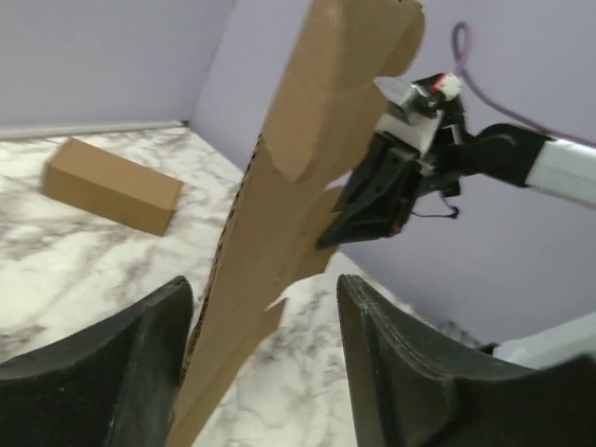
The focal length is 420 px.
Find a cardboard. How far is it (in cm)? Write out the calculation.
Location: (86, 178)
Edges: (47, 162), (173, 212)
Size in the image = sqrt((173 - 47)^2 + (212 - 162)^2) = 136 px
Actual size ≈ 17.8 cm
Distance = focal length * actual size / size in the image = 420 * 17.8 / 136 = 55.0 cm
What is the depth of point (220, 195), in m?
0.807
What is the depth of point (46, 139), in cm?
68.0
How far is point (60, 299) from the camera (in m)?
0.465
